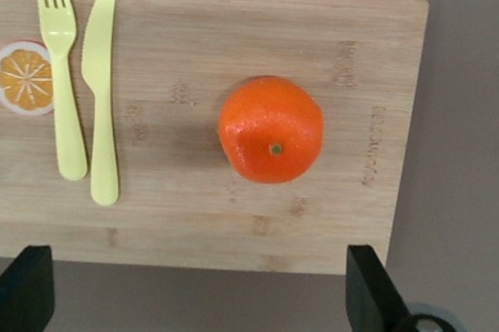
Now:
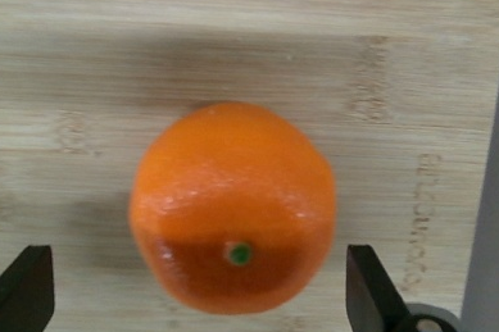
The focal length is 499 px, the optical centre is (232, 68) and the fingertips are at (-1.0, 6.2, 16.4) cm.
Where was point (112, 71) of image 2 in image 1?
[204, 58]
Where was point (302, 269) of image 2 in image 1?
[306, 160]
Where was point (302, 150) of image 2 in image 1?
[307, 101]
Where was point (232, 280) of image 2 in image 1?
[272, 162]
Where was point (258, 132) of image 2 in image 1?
[285, 92]
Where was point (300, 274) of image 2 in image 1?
[306, 162]
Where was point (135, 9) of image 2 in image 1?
[218, 25]
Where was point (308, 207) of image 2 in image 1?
[309, 129]
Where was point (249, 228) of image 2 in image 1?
[280, 138]
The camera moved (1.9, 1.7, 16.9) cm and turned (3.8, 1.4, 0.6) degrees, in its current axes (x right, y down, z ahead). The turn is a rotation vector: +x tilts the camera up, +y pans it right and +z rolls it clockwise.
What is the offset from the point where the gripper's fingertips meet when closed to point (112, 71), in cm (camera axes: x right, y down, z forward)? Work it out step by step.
Match in image 1: (204, 58)
Lens distortion: small
Without the rotation = (204, 58) rotated by (-3.8, -1.4, -0.6) degrees = (192, 91)
Disparity in x = 192 − 112 = 80 px
Pixels from centre = 192 − 232 = -40 px
Depth = (focal length × move right − pixels from centre × move ahead) / disparity = (499 × 1.9 − (-40) × 16.9) / 80 = (948.1 − (-676)) / 80 = 1624.1 / 80 = 20.3 cm
Right of the camera = (x − centre x) × depth / focal length = (112 − 232) × 20.3 / 499 = -4.9 cm
Down from the camera = (y − centre y) × depth / focal length = (71 − 68) × 20.3 / 499 = 0.1 cm
From the fingertips = (right, down, depth) − fingertips = (-4.9, 0.1, 20.3) − (-1.0, 6.2, 16.4) = (-3.9, -6.1, 3.9) cm
Between the fingers? no
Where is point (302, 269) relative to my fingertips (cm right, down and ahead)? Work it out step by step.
Match in image 1: (306, 160)
Lens distortion: small
Without the rotation = (306, 160) rotated by (-3.8, -1.4, -0.6) degrees = (296, 194)
Disparity in y = 194 − 269 = -75 px
Pixels from centre = 194 − 68 = 126 px
Depth = (focal length × move down − pixels from centre × move ahead) / disparity = (499 × 1.7 − 126 × 16.9) / (-75) = (848.3 − 2129.4) / (-75) = -1281.1 / (-75) = 17.1 cm
Right of the camera = (x − centre x) × depth / focal length = (302 − 232) × 17.1 / 499 = 2.4 cm
Down from the camera = (y − centre y) × depth / focal length = (269 − 68) × 17.1 / 499 = 6.9 cm
From the fingertips = (right, down, depth) − fingertips = (2.4, 6.9, 17.1) − (-1.0, 6.2, 16.4) = (3.4, 0.7, 0.7) cm
Between the fingers? maybe
